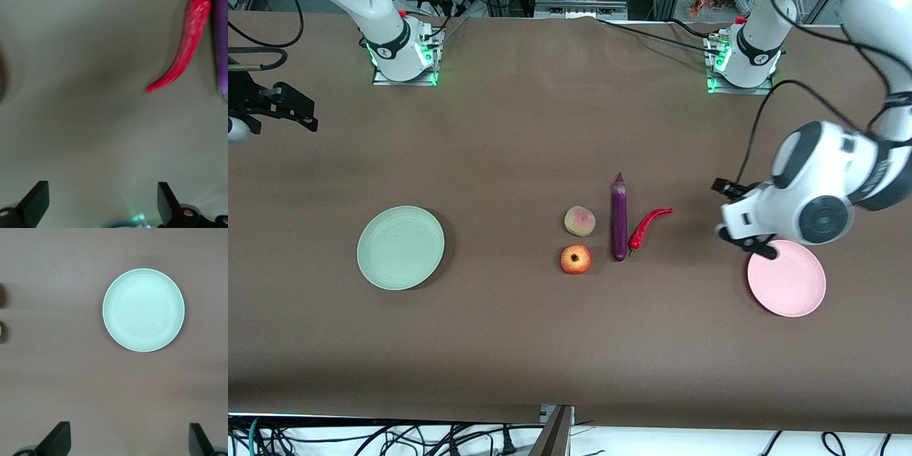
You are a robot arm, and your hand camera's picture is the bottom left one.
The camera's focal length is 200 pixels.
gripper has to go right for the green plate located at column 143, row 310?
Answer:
yes
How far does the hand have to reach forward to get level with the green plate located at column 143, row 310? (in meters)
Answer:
0.424 meters
